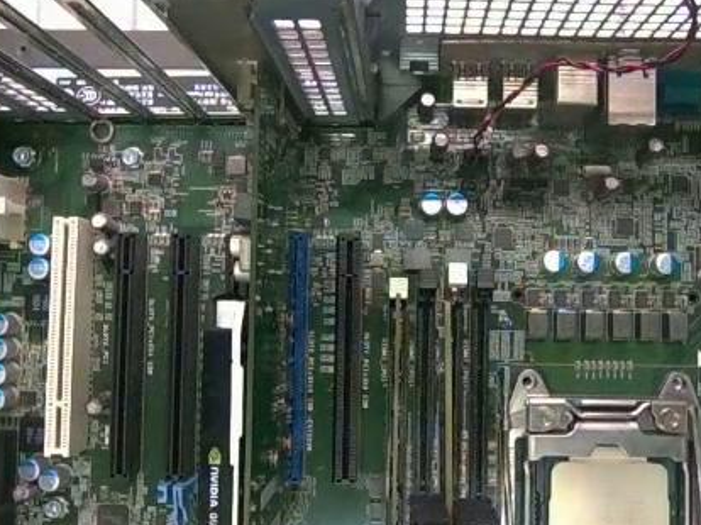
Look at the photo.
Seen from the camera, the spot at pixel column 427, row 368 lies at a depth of 24.6 cm.
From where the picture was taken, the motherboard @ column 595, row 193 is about 24.7 cm away.
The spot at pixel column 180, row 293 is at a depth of 25.5 cm.
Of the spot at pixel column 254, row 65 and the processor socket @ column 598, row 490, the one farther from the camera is the processor socket @ column 598, row 490.
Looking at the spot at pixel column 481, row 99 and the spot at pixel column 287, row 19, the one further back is the spot at pixel column 481, row 99.
